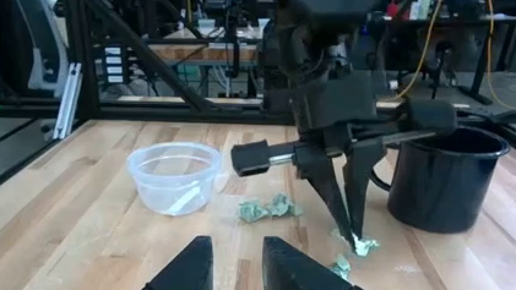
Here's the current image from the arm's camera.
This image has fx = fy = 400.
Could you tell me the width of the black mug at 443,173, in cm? 9.0 cm
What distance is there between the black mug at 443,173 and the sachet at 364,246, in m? 0.109 m
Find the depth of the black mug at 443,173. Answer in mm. 391 mm
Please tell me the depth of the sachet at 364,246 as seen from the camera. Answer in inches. 14.9 in
